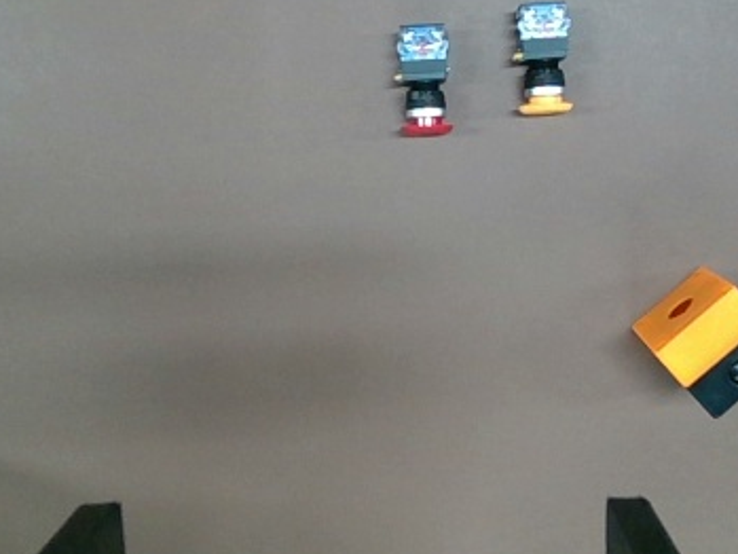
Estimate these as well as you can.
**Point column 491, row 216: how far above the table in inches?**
about 0 inches

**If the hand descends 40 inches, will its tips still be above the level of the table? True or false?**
false

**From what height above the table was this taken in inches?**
about 24 inches

